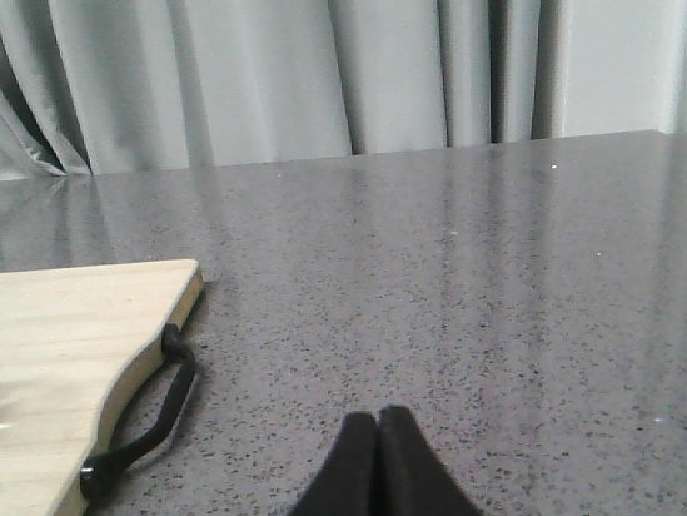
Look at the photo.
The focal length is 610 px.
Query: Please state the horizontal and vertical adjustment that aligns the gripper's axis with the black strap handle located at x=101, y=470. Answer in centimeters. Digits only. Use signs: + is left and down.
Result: [+10.0, +6.7]
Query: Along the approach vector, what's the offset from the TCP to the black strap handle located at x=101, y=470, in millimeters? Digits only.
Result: 86
